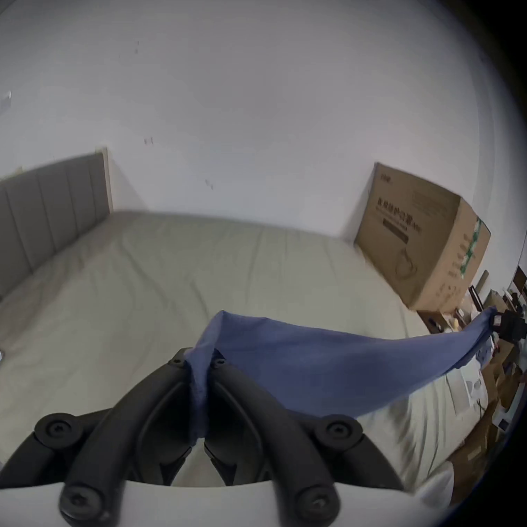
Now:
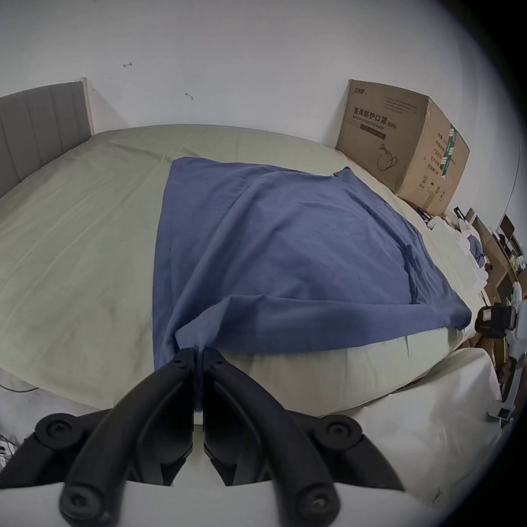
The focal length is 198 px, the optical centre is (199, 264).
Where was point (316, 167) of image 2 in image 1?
[329, 301]
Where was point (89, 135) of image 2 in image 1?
[107, 213]
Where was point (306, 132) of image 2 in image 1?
[326, 226]
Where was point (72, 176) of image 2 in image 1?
[79, 301]
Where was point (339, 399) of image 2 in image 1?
out of view
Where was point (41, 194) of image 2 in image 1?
[49, 319]
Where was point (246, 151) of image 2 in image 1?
[258, 287]
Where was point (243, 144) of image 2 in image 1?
[257, 267]
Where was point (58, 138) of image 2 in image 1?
[73, 222]
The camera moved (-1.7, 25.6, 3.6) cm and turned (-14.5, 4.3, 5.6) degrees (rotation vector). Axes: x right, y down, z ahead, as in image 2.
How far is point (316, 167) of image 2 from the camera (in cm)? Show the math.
In image 1: (329, 301)
Lens distortion: too large to triangulate
Depth ≈ 52.0 cm
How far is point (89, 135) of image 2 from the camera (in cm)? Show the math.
In image 1: (107, 213)
Lens distortion: too large to triangulate
Depth ≈ 86.6 cm
